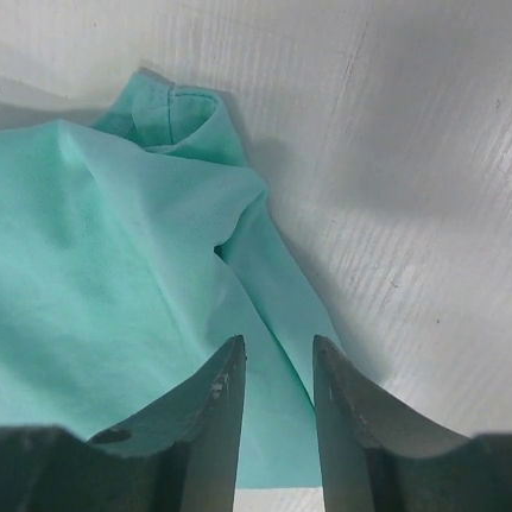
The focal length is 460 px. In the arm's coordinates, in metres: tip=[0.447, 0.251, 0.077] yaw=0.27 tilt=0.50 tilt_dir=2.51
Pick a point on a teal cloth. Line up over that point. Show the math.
Teal cloth: at (86, 260)
Going straight down, the gripper lands at: (325, 265)
Error right in the picture ~ -0.111 m
Error up in the picture ~ -0.005 m
Picture right, in the arm's axes = (cos(yaw), sin(yaw)) = (cos(0.27), sin(0.27)) = (0.964, 0.267)
Picture up, in the arm's axes = (-sin(yaw), cos(yaw)) = (-0.267, 0.964)
Move = error right * picture right + error up * picture up = -0.111 * (0.964, 0.267) + (-0.005) * (-0.267, 0.964) = (-0.106, -0.034) m
Goal = tip + move = (0.447, 0.251) + (-0.106, -0.034) = (0.341, 0.217) m
Length of the move = sqrt((-0.106)**2 + (-0.034)**2) = 0.111 m
Lined up before the move (within 0.02 m)? 0.111 >= 0.02, so no
